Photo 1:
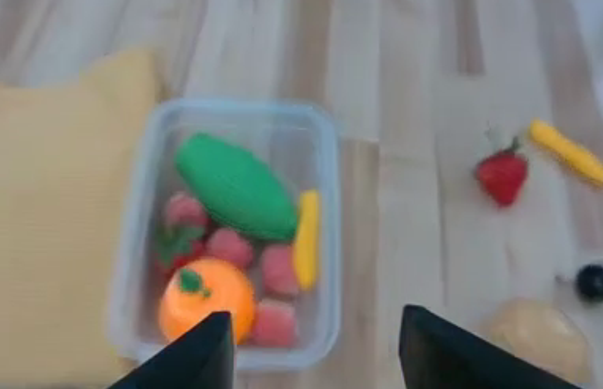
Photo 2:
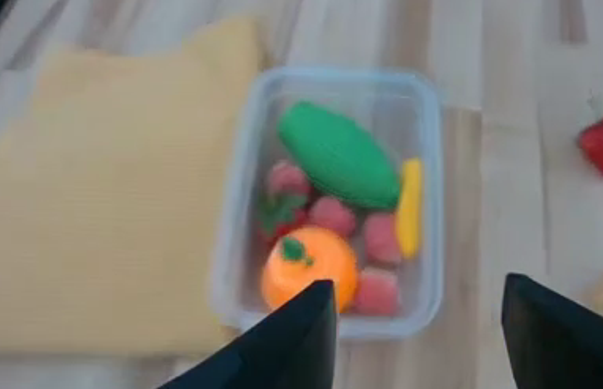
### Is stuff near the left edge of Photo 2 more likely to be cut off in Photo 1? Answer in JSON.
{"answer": "yes"}

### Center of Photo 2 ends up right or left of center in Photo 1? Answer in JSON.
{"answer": "left"}

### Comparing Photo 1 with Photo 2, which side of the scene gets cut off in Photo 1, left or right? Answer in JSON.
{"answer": "left"}

